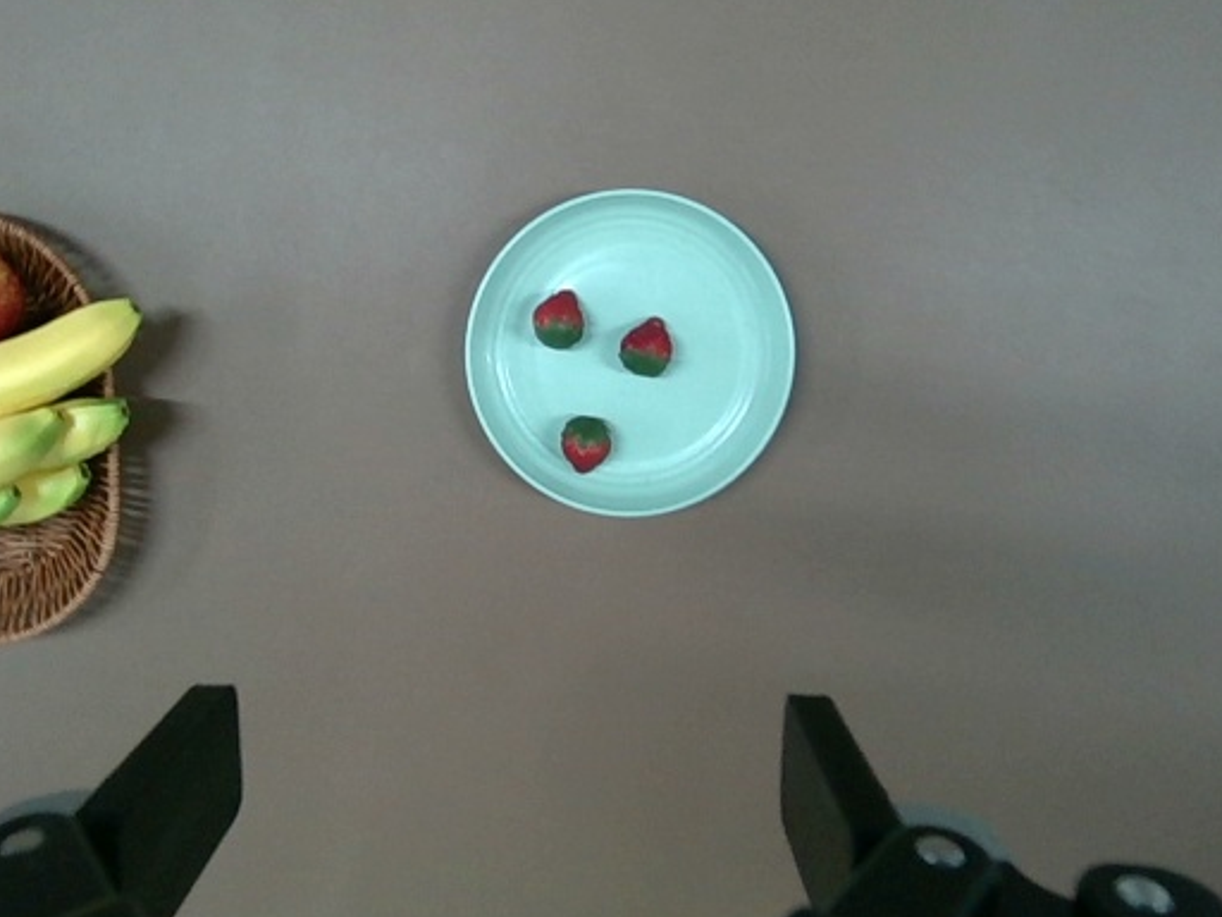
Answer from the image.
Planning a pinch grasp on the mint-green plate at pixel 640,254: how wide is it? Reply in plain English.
The span of the mint-green plate at pixel 640,254 from edge to edge is 0.198 m.
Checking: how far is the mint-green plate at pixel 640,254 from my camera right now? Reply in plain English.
Measured from the camera, the mint-green plate at pixel 640,254 is 0.571 m away.
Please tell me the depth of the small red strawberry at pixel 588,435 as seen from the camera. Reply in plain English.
Measured from the camera, the small red strawberry at pixel 588,435 is 0.566 m away.
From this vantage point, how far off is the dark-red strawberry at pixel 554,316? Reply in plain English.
The depth of the dark-red strawberry at pixel 554,316 is 0.550 m.
